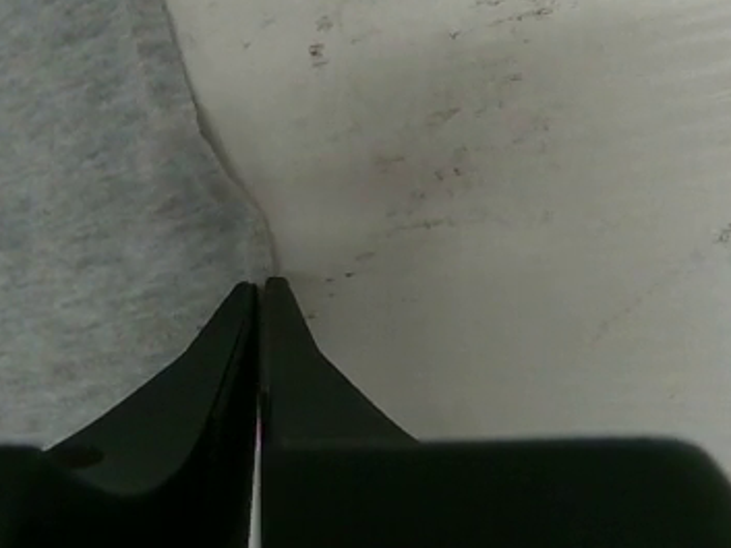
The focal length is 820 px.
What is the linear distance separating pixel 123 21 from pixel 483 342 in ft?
0.28

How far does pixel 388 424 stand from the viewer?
0.09 m

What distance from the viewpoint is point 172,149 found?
0.484 feet

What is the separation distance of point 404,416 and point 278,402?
0.07m

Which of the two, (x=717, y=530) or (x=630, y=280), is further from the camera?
(x=630, y=280)

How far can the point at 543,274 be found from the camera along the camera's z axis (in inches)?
5.41

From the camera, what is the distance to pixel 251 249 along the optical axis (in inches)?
5.92

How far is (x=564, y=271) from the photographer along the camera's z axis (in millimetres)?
136

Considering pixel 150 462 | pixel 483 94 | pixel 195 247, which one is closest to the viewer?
pixel 150 462

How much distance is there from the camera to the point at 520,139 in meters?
0.13

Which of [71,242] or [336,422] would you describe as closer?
[336,422]

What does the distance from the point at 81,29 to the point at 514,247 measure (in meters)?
0.09

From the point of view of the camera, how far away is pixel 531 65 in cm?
12.6

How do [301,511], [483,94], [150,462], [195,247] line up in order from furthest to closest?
[195,247]
[483,94]
[150,462]
[301,511]

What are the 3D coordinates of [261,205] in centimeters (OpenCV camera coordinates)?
(-1.9, -1.3, 14.8)

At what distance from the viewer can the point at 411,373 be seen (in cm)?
15.1

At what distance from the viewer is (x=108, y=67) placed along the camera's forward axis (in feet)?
0.48

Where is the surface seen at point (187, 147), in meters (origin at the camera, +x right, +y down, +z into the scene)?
(-0.033, -0.023, 0.147)

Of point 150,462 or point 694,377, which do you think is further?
point 694,377

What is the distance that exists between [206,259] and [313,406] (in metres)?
0.07

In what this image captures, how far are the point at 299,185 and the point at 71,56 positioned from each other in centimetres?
5.0

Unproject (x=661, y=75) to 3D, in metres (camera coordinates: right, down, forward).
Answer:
(0.043, -0.029, 0.122)

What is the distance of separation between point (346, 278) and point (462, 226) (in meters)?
0.02
